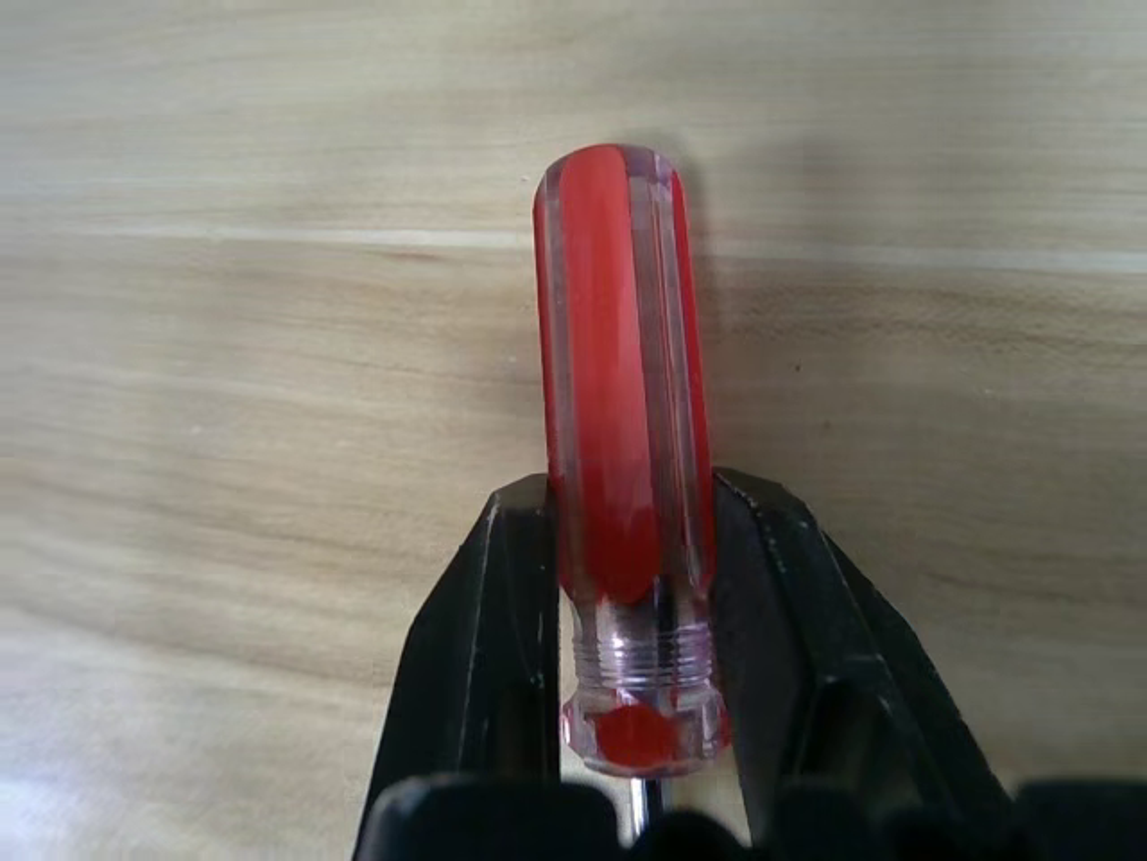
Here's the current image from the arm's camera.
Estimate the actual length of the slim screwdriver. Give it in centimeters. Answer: 8.9 centimetres
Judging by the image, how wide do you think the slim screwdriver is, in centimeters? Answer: 2.2 centimetres
